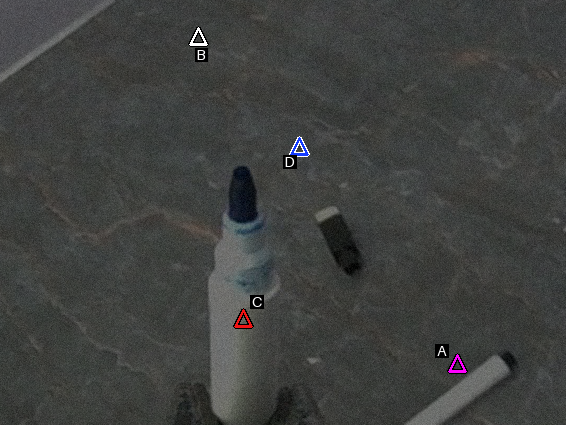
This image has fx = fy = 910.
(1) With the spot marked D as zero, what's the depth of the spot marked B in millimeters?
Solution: About 100 millimeters.
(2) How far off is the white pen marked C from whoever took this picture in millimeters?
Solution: Maybe 112 millimeters.
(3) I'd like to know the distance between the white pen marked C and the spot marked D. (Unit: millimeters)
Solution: Looks like 411 millimeters.
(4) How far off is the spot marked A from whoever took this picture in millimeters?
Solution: It's 399 millimeters away.
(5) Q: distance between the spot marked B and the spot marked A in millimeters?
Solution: It's about 317 millimeters.
